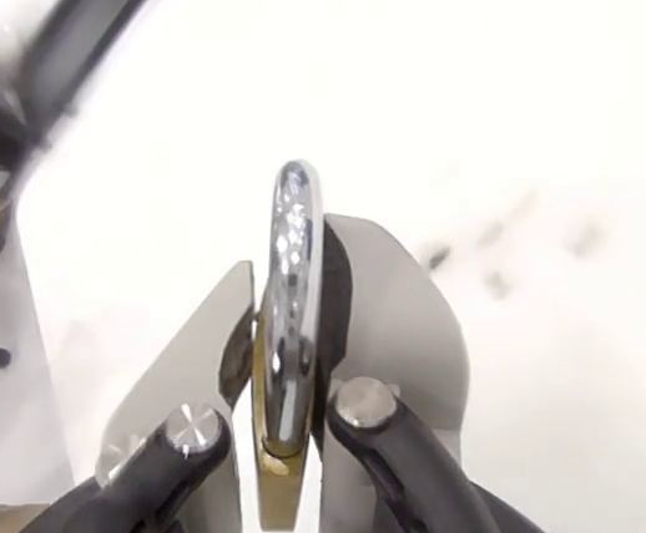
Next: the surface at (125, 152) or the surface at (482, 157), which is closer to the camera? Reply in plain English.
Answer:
The surface at (482, 157) is closer to the camera.
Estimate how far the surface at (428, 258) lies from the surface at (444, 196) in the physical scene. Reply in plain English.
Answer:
24 mm
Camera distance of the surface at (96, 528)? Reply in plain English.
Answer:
The depth is 71 mm.
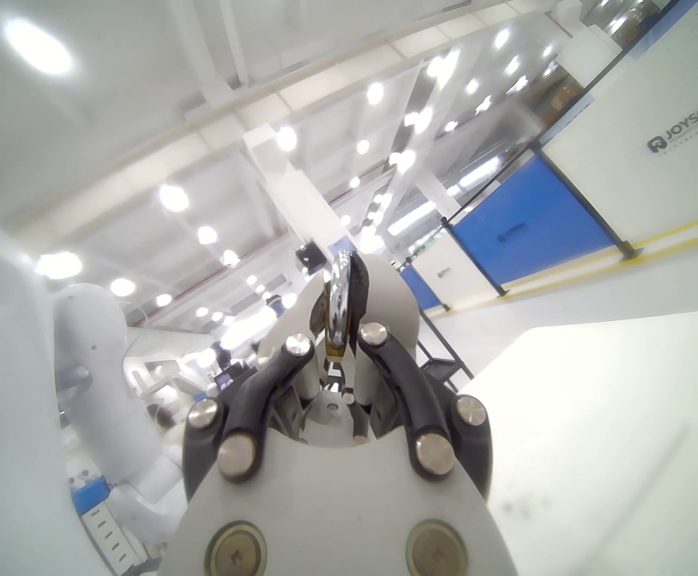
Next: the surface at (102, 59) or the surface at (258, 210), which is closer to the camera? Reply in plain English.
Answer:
The surface at (102, 59) is closer to the camera.
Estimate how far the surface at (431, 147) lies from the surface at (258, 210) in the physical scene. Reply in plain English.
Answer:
4348 mm
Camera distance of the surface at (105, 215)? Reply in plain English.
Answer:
The depth is 3465 mm.
